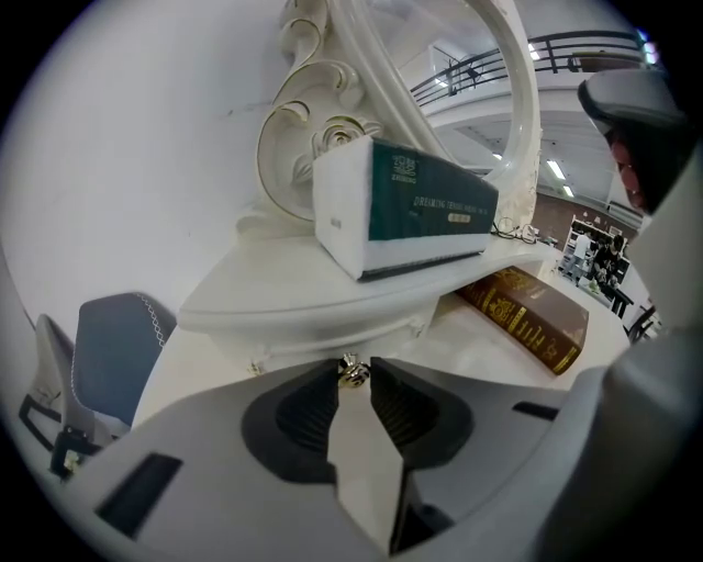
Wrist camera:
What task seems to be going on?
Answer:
Gripping a drawer knob
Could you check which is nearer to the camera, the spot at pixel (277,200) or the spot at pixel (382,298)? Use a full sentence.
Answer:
Depth-wise, of the spot at pixel (277,200) and the spot at pixel (382,298), the nearer is the spot at pixel (382,298).
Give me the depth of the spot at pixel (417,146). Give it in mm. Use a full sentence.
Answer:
The range from the camera to the spot at pixel (417,146) is 165 millimetres.
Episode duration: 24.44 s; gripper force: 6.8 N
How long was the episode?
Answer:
The episode lasted 24.44 s.
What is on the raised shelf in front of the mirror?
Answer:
A green and white book-like box
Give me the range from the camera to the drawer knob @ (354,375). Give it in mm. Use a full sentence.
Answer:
Along the camera's viewing axis, the drawer knob @ (354,375) is 97 millimetres out.
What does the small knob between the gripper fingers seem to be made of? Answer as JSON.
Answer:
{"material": "metal"}
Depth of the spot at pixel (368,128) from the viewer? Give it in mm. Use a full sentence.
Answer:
The spot at pixel (368,128) is at a depth of 147 millimetres.
